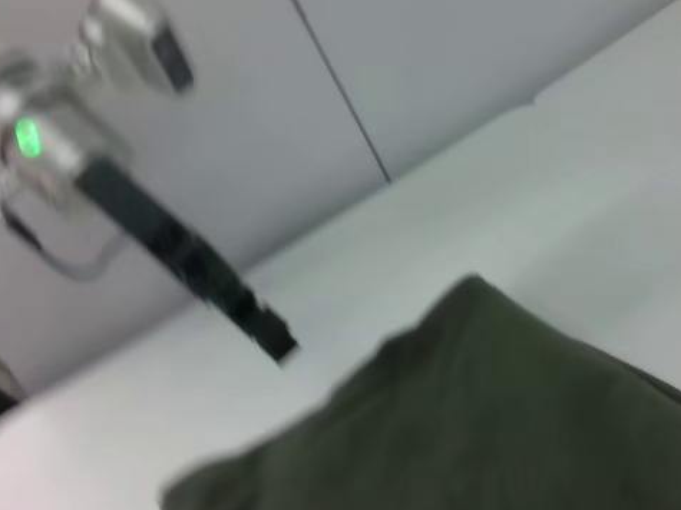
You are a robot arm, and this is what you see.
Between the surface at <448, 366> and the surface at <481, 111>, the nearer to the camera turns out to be the surface at <448, 366>.
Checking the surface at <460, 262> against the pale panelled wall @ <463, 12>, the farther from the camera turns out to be the pale panelled wall @ <463, 12>.
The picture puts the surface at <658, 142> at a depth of 25.4 in.
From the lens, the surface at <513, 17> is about 34.2 in away.
